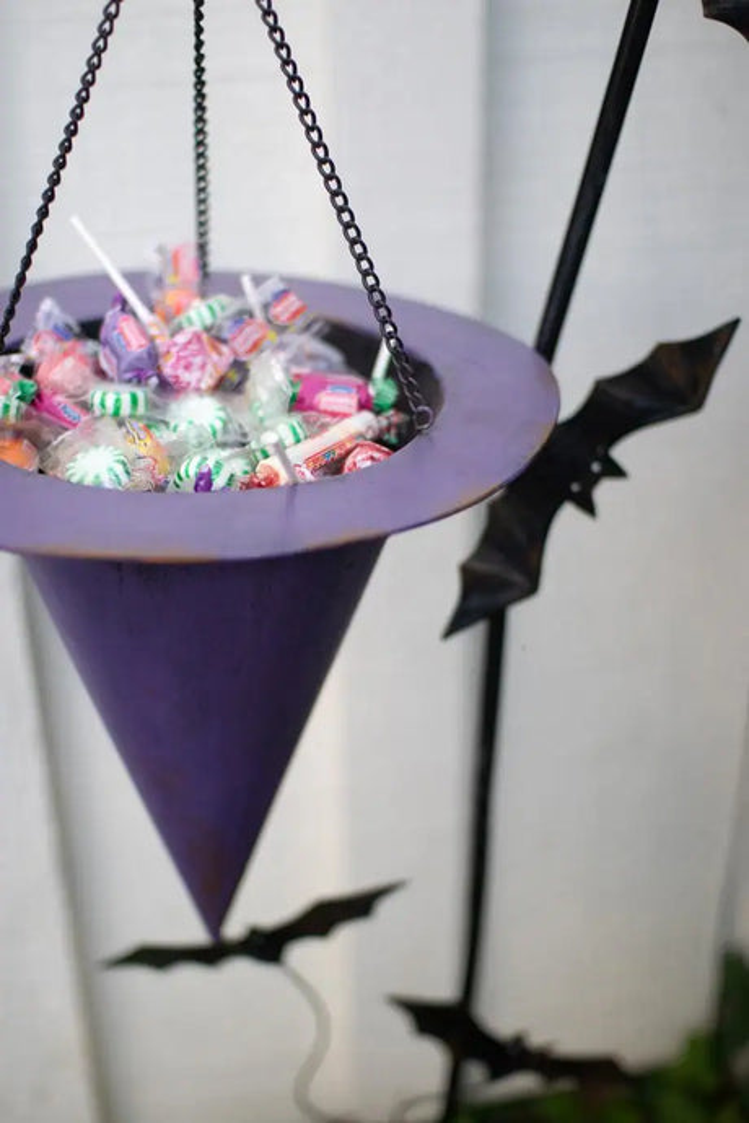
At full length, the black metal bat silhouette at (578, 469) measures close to 17 centimeters.
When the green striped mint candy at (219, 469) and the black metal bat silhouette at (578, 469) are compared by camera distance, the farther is the black metal bat silhouette.
